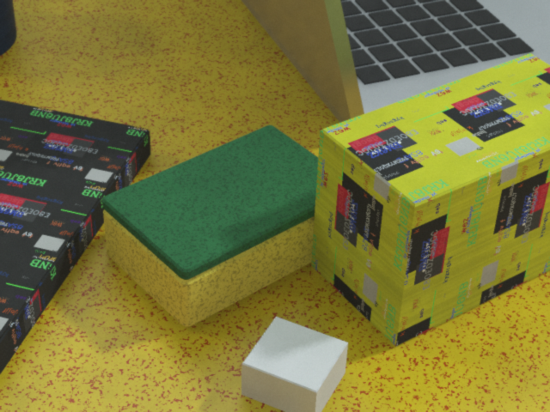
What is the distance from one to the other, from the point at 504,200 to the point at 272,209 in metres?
0.101

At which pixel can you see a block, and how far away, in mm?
(294, 367), 437 mm

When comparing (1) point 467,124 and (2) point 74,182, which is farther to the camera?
(2) point 74,182

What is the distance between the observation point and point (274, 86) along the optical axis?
63.7 cm

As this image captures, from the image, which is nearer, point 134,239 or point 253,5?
point 134,239

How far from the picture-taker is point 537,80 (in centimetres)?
50.2

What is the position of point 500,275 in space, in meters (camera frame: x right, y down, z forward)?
(0.100, 0.031, 0.492)

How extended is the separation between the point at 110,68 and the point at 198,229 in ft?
0.663

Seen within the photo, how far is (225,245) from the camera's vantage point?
1.545ft

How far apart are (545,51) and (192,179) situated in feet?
0.851

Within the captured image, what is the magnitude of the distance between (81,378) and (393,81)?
0.263m

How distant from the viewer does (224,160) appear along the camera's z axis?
1.704ft

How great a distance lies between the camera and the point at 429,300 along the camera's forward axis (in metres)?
0.469

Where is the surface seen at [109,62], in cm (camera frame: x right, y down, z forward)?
(-9.8, -8.5, 65.3)

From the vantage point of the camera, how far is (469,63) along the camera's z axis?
0.640 meters

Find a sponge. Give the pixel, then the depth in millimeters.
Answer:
(216, 224), 482 millimeters

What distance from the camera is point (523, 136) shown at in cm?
46.6

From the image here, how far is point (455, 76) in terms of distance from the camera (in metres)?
0.628

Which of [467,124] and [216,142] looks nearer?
[467,124]
